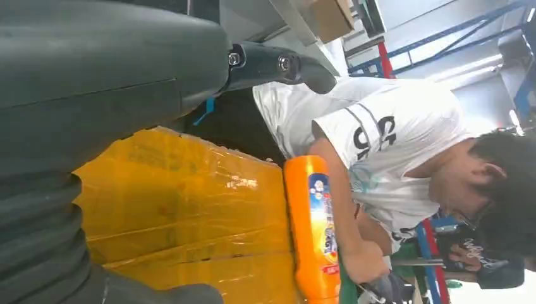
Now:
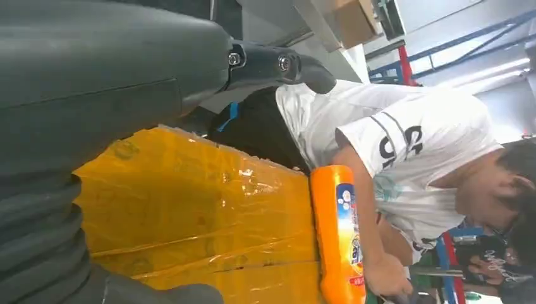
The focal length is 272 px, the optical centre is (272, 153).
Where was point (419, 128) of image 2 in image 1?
[392, 118]
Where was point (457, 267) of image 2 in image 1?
[438, 256]
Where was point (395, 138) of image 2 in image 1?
[368, 129]
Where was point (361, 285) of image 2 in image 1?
[335, 273]
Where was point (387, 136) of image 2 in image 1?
[360, 127]
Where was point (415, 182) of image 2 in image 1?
[391, 172]
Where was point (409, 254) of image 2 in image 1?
[389, 244]
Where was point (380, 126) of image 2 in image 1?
[354, 117]
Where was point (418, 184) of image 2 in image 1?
[395, 175]
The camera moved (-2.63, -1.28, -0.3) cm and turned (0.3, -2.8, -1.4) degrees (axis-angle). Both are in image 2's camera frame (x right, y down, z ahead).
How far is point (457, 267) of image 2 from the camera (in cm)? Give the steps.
In image 1: (438, 256)
Lens distortion: small
Corrected for the turn = (438, 256) rotated by (-0.3, 2.8, 1.4) degrees = (454, 265)
Shift in x = 454 - 457 = -3 px, too small to triangulate
Depth by eye ~ 202.2 cm
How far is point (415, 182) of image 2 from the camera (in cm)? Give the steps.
In image 1: (391, 172)
Lens distortion: small
Corrected for the turn = (391, 172) rotated by (-0.3, 2.8, 1.4) degrees = (407, 177)
Shift in x = 407 - 415 = -8 px, too small to triangulate
Depth by eye ~ 69.0 cm
